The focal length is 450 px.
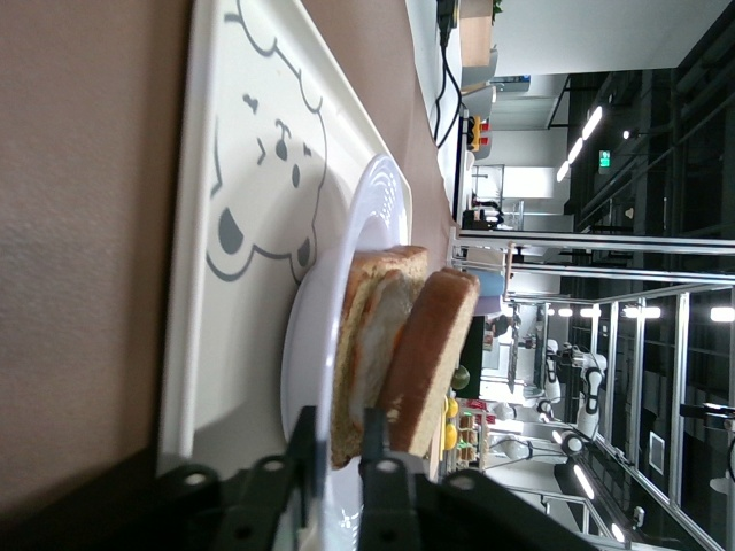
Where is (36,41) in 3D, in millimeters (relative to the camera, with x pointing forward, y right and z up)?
(88, -67, 48)

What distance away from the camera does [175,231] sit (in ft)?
0.429

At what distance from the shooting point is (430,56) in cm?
67.7

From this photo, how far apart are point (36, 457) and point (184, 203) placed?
7.2 cm

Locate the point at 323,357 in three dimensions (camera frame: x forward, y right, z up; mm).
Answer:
(147, -16, -25)

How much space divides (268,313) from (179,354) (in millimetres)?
64

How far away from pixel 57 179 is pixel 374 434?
108mm

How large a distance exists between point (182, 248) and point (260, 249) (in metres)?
0.052

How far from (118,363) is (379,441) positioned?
7.6 centimetres

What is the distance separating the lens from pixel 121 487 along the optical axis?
0.117 metres

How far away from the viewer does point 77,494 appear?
0.341 ft

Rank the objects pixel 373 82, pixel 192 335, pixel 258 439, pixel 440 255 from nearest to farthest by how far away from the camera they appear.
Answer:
pixel 192 335, pixel 258 439, pixel 373 82, pixel 440 255

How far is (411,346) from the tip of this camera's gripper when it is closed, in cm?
5.0

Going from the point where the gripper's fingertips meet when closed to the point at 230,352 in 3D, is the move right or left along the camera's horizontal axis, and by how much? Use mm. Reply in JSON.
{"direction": "left", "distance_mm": 41}

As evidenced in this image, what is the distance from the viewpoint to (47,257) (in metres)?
0.093

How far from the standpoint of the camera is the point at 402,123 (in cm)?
46.5

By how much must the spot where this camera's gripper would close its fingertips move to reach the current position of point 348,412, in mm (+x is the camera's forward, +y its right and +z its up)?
(18, 1, 8)

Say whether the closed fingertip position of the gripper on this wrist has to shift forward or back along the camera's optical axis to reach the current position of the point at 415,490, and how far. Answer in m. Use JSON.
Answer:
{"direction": "back", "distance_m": 0.050}

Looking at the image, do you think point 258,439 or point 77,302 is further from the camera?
point 258,439

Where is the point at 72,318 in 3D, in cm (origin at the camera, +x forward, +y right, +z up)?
(10.0, -6.7, -0.9)

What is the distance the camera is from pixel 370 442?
0.442 feet

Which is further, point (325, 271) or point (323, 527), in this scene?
point (325, 271)

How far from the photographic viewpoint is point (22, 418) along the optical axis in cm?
9.0

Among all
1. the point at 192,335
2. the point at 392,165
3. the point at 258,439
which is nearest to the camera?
the point at 192,335

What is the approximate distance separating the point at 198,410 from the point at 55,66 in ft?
0.336

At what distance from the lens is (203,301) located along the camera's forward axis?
0.475 feet
